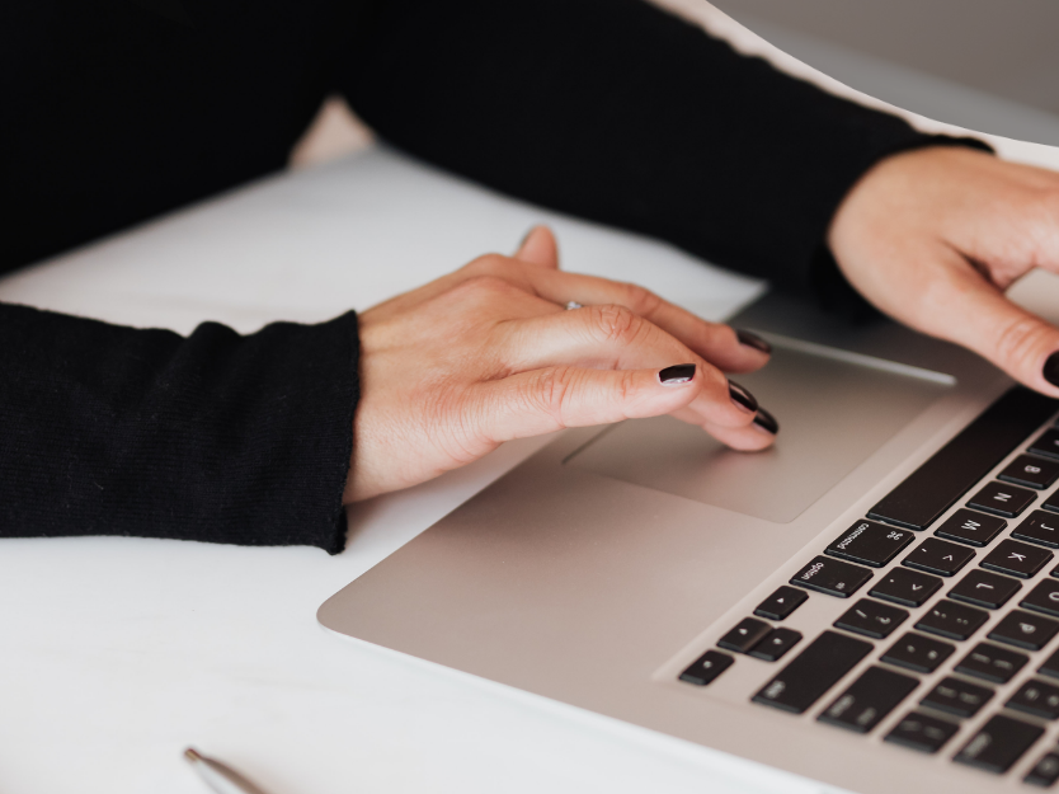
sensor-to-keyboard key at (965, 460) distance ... 0.709 metres
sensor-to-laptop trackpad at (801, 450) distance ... 0.722 metres
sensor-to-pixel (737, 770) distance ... 0.589 metres
